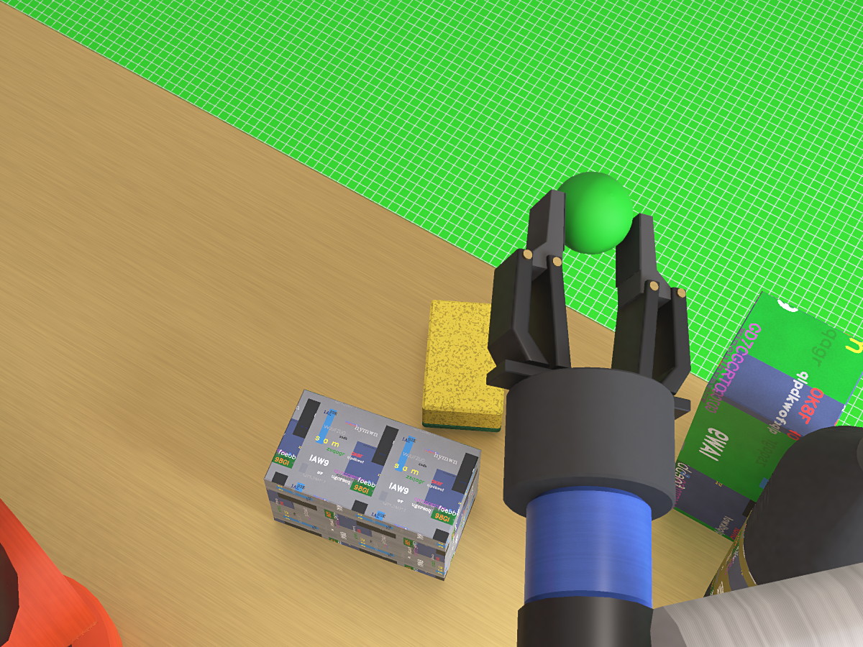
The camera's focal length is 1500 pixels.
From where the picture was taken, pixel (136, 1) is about 2.02 metres away.
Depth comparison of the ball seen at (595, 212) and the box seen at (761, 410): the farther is the box.
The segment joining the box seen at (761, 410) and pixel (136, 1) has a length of 1.39 metres.
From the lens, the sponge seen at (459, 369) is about 1.05 metres away.
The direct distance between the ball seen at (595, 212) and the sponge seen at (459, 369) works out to 0.36 metres.
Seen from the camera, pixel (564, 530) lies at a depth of 0.63 metres.
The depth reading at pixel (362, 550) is 1.02 metres.
